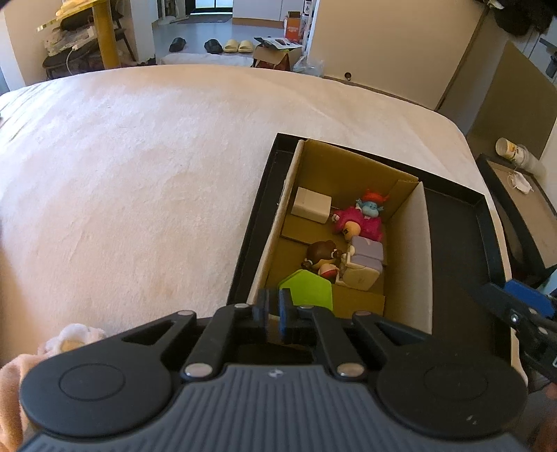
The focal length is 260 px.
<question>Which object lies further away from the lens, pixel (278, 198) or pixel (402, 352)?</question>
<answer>Pixel (278, 198)</answer>
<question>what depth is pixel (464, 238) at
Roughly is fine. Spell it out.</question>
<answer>Thirty-six centimetres</answer>
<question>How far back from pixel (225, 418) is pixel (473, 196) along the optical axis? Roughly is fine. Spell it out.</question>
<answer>Thirty-five centimetres</answer>
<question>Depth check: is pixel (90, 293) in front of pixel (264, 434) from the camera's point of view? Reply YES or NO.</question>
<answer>NO</answer>
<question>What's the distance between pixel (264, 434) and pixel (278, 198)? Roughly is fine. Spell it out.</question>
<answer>Thirty-three centimetres</answer>
